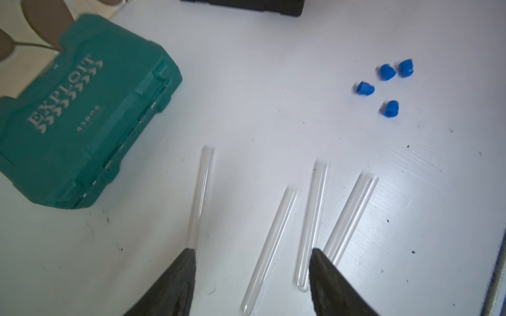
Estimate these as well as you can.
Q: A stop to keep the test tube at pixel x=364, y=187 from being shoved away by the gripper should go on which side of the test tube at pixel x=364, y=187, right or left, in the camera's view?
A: right
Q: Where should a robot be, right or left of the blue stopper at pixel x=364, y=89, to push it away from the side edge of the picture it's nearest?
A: right
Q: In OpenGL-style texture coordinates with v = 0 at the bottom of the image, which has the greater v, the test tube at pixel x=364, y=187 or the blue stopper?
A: the blue stopper
